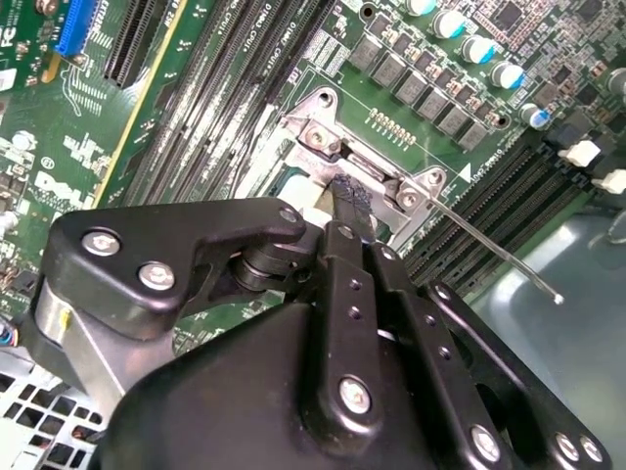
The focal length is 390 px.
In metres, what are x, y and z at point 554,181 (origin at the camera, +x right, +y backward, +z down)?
(0.100, -0.158, -0.021)

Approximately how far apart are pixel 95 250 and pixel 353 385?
0.050 m

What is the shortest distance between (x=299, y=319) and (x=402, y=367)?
2.5 centimetres

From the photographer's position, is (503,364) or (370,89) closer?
(503,364)

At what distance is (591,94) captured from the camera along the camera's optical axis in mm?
143

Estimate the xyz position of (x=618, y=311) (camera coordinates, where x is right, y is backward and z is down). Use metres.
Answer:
(0.111, -0.138, 0.028)

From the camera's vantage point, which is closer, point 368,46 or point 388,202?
point 368,46

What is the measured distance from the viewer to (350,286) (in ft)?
0.298

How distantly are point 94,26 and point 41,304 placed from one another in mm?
110

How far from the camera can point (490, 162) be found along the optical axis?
15.8 cm

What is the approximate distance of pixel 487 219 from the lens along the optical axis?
169 millimetres

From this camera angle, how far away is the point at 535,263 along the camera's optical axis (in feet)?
0.588

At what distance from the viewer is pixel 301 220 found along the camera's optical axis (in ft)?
0.373

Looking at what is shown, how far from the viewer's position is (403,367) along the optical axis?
8.5 centimetres

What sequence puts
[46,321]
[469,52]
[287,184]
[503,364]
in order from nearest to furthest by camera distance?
[46,321]
[503,364]
[469,52]
[287,184]

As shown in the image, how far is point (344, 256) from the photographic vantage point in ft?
0.349

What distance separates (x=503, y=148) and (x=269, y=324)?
4.99 inches

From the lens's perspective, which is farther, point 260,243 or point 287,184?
point 287,184

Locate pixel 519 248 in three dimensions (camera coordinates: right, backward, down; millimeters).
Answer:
(96, -178, 7)

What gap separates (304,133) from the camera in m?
0.149

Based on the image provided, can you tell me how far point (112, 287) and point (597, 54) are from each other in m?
0.169

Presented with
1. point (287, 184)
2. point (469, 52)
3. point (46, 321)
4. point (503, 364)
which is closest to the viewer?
point (46, 321)

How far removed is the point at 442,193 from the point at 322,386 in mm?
125
